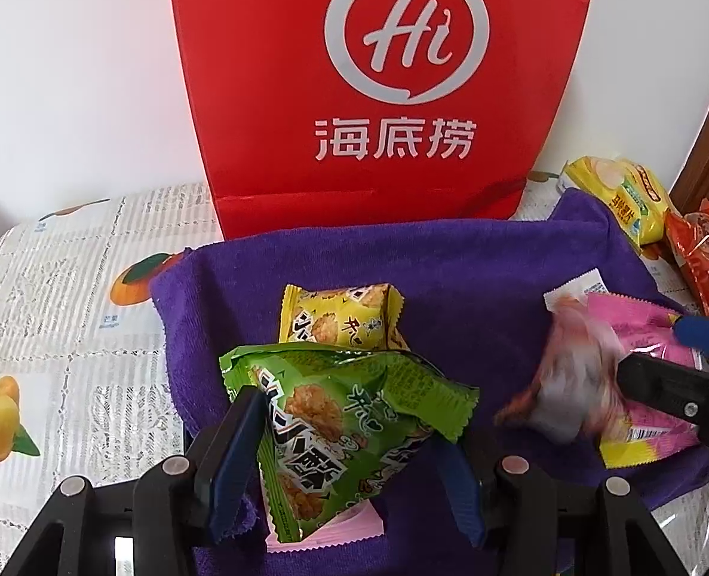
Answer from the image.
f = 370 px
The spot at x=231, y=511 or the spot at x=310, y=403, farther from camera?
the spot at x=310, y=403
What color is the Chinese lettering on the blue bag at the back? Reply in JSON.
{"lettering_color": "white", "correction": "The bag at the back is red, not blue."}
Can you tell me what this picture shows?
Black gripper fingers reach over colorful snack packets on a purple towel, with a red bag standing behind them on a fruit-patterned tablecloth.
how far between the green snack packet located at x=344, y=424 and the purple towel located at x=470, y=269
(in mm)
177 millimetres
What is the distance between the camera and the purple towel located at x=470, y=269 in mm?
244 millimetres
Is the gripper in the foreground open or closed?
It is open.
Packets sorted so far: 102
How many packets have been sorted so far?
So far, 102 packets have been sorted.
Work out how far the green snack packet located at x=344, y=424 is from the camera's viewpoint. (in mm)
96 millimetres
